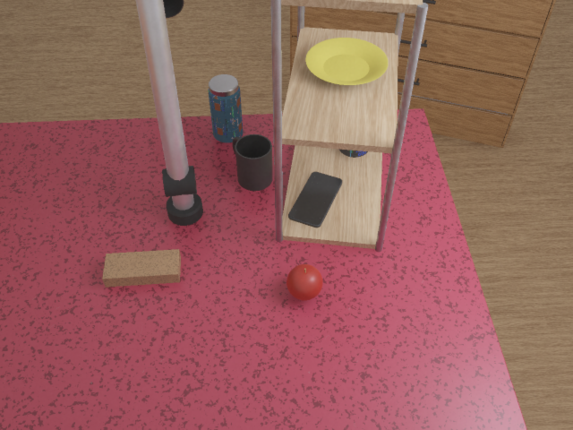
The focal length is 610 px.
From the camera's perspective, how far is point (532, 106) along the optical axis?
2.52m

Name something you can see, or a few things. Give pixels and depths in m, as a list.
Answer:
- box [141,268]: 1.147 m
- mug [253,167]: 1.269 m
- jar [226,107]: 1.341 m
- plate [346,61]: 1.170 m

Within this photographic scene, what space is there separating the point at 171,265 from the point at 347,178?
0.43 m

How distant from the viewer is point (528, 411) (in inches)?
64.70

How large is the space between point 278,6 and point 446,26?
1.38m

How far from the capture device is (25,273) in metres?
1.17

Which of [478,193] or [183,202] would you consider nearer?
[183,202]

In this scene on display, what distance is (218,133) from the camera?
1.40 m

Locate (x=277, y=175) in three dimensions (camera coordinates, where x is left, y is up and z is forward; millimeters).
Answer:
(15, 71, 1083)

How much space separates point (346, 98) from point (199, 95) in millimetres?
1576

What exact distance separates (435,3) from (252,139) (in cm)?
101.9

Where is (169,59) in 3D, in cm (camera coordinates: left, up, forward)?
(19.9, 26.4, 103.0)

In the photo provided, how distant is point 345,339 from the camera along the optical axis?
1.08 meters

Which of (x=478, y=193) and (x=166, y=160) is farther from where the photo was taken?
(x=478, y=193)

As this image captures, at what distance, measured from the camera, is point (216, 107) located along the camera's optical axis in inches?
52.90

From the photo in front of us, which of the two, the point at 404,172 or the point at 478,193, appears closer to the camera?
the point at 404,172

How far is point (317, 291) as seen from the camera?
1.10 meters

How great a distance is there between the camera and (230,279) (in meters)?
1.17
